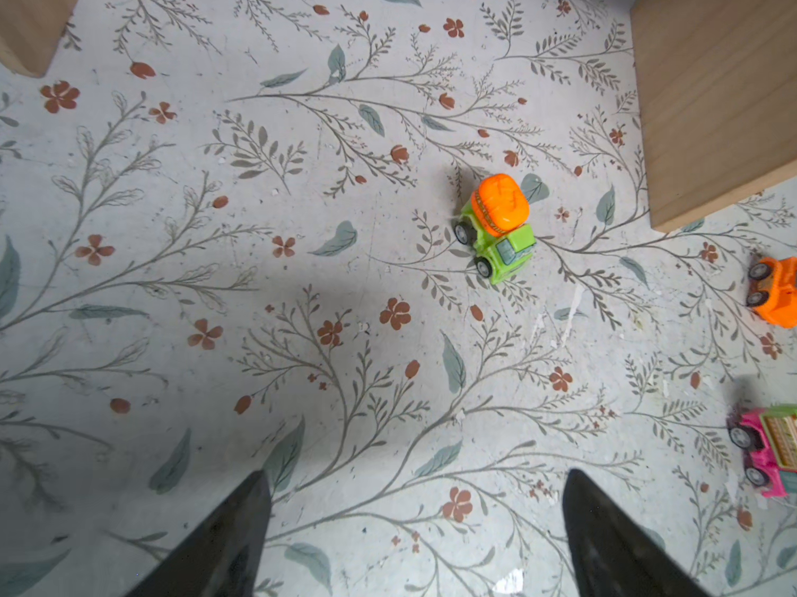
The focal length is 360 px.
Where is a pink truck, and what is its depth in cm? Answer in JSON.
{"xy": [779, 447], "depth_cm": 21.1}
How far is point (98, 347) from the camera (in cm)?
15.9
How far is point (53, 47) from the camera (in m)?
0.183
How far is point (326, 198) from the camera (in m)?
0.201
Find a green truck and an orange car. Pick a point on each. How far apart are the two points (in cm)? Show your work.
Green truck: pixel (498, 228), depth: about 18.9 cm
Orange car: pixel (785, 291), depth: about 24.9 cm
Offset across the image: about 21.6 cm
Depth offset = 24.9 - 18.9 = 6.0 cm
Straight-line distance = sqrt(offset across the image^2 + depth offset^2) = sqrt(21.6^2 + 6.0^2) = 22.4 cm
